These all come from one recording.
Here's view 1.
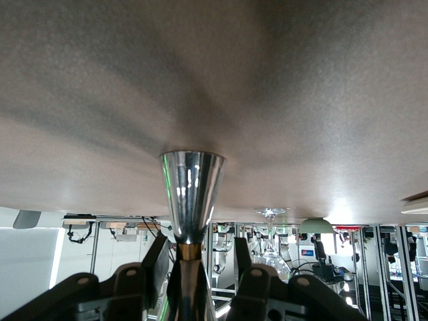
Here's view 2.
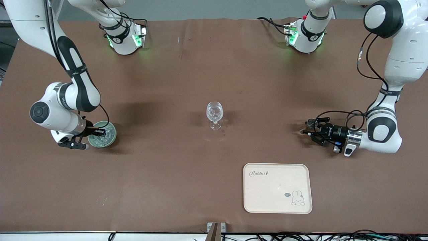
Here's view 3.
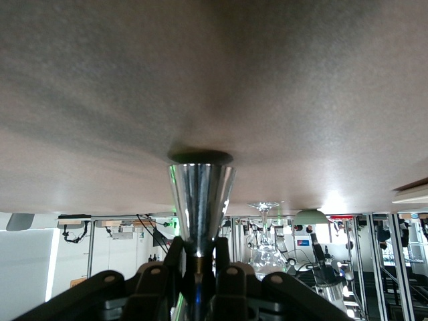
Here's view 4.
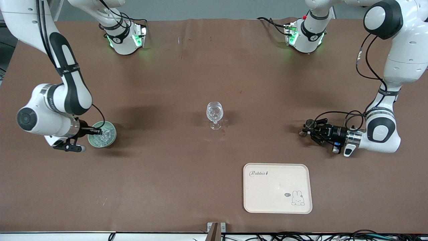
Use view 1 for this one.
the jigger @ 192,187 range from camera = 13.8 cm
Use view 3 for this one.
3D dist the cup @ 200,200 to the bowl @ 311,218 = 95.2 cm
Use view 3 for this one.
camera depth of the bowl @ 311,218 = 98.7 cm
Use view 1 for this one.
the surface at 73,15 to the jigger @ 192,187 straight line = 9.9 cm
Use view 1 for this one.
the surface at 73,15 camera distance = 4.9 cm
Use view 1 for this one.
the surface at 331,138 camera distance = 11.3 cm
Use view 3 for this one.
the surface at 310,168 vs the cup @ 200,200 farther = the surface at 310,168
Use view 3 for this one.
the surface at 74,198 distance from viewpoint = 35.1 cm
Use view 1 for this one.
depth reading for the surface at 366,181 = 21.0 cm
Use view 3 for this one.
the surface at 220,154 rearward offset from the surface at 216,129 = 3.8 cm
